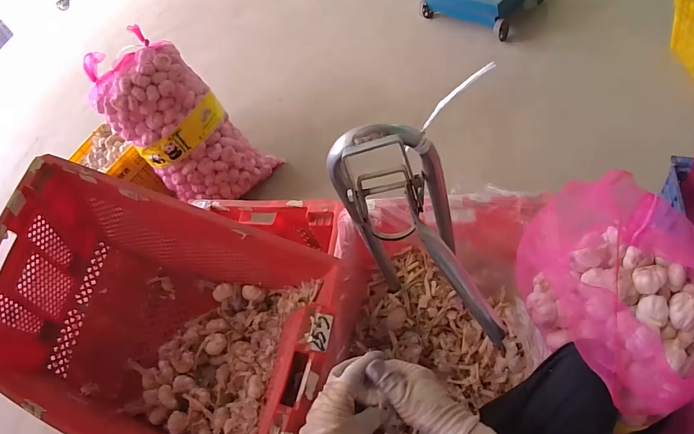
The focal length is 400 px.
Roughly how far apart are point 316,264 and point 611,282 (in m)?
0.478

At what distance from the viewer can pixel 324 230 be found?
2.732ft

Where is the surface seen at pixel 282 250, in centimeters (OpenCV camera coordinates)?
(-10.8, 5.6, 65.6)

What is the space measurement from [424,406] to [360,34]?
1906 mm

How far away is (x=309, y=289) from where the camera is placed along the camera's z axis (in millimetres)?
736

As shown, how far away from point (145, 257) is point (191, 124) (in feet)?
1.488

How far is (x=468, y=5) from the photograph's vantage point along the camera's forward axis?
4.808ft

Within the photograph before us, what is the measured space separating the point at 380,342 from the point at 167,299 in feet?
1.676

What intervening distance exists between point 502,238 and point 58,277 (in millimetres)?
943

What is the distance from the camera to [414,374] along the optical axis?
0.422 meters

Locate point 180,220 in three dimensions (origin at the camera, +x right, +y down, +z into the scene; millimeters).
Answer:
(-297, 7, 662)

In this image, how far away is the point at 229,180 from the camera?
4.122 feet

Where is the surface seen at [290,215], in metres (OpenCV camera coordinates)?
(-0.128, -0.002, 0.890)

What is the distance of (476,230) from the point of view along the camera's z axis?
0.725 metres

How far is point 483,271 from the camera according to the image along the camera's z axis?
78.1cm

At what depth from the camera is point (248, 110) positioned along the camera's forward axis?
6.305ft

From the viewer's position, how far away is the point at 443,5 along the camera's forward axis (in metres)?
1.555
